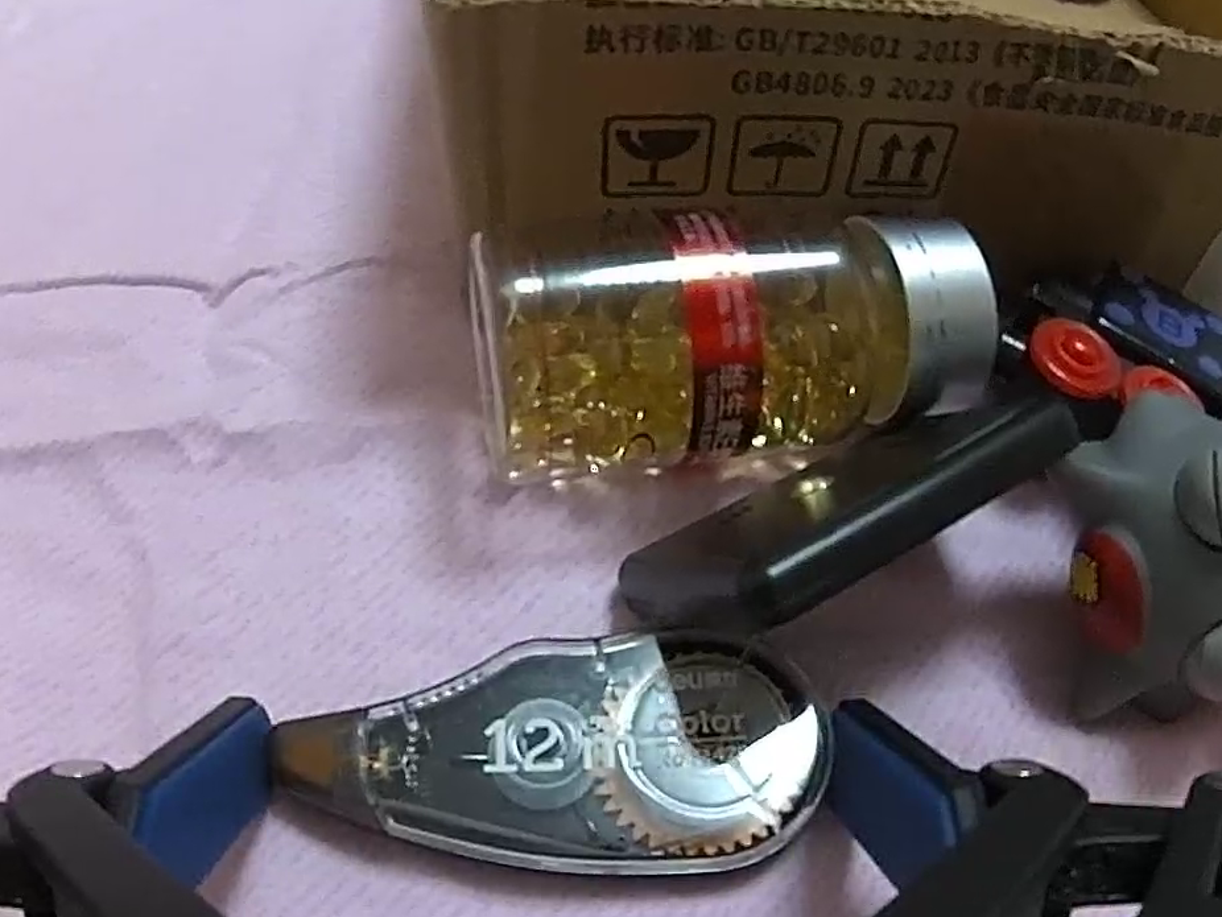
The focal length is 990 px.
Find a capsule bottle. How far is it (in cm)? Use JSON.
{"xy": [735, 348], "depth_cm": 15.3}
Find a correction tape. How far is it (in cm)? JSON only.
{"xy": [564, 751], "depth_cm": 13.8}
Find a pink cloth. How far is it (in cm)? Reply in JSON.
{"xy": [36, 335], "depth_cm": 20.4}
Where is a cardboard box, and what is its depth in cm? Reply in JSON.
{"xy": [894, 98], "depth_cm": 16.0}
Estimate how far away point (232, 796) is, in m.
0.128
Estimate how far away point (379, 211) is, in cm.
22.4
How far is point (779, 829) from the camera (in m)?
0.132
